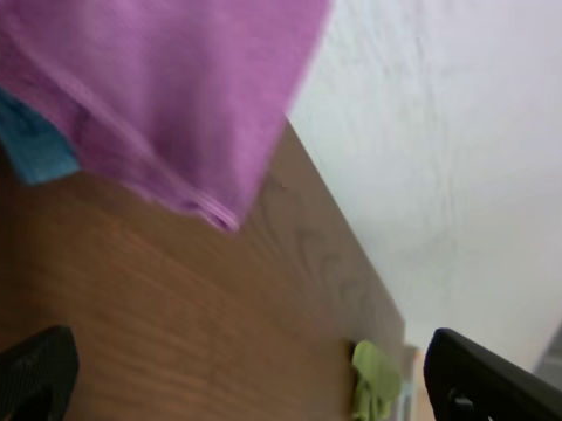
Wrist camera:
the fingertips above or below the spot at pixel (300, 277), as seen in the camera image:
below
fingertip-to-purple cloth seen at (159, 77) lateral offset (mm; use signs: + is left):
30
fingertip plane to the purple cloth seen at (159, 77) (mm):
69
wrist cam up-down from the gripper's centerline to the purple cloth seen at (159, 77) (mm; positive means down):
-56
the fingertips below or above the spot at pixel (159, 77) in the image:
below
